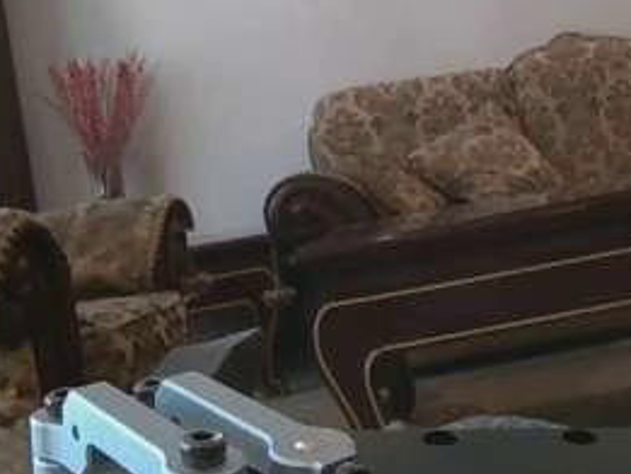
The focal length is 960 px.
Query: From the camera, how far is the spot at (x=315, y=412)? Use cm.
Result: 255.7 cm or so.
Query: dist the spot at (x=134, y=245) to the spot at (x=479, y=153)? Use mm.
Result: Around 1278 mm.
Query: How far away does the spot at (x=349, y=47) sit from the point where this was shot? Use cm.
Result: That's 357.7 cm.
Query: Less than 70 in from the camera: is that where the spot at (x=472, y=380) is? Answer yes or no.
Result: no
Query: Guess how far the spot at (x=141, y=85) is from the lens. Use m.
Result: It's roughly 3.643 m from the lens.
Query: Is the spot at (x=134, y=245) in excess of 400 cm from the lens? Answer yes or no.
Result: no
